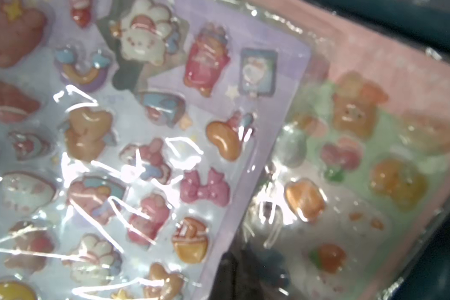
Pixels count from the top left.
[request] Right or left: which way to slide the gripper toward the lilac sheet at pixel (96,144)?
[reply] Left.
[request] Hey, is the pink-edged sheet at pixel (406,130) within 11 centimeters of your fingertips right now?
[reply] Yes.
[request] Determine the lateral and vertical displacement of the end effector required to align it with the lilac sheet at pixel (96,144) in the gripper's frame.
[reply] 45 millimeters left, 37 millimeters up.
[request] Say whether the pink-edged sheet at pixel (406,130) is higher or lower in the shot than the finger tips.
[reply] Higher.
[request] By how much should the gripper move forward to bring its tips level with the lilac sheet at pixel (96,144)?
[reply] 15 millimeters.
